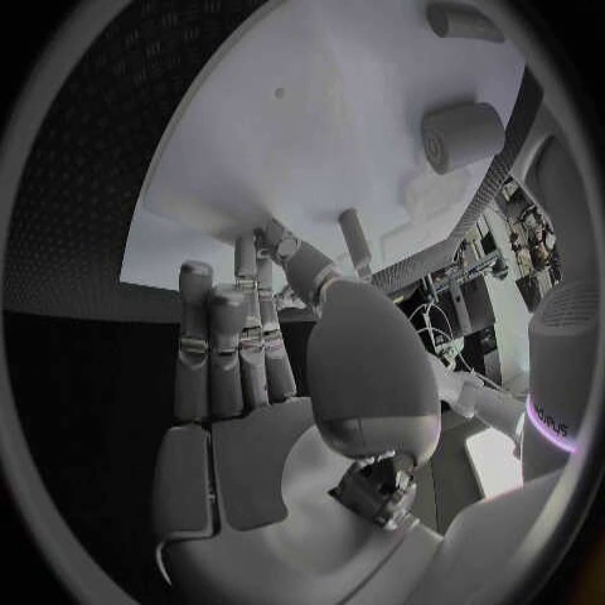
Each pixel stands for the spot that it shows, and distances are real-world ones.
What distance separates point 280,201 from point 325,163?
0.035 meters

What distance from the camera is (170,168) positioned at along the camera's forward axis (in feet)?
0.186

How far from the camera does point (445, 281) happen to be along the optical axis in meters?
0.968

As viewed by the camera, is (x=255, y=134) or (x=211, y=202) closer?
(x=255, y=134)

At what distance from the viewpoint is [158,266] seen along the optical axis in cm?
12.6

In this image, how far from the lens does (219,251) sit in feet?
0.466

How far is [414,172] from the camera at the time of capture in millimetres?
109

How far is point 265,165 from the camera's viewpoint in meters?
0.078

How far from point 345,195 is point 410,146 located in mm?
60

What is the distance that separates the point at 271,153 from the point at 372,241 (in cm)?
17.8

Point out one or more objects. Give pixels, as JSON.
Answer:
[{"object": "cylinder", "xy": [459, 138]}]

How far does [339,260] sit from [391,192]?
0.363 feet

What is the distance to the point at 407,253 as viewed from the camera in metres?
0.298

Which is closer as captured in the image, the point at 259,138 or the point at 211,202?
the point at 259,138

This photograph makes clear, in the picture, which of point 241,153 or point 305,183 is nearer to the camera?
point 241,153

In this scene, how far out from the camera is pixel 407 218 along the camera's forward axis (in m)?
0.174

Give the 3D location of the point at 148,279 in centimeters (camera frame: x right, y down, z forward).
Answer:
(-16.0, -1.9, 13.5)

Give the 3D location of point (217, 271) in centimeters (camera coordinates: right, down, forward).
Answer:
(-8.8, -2.6, 16.9)
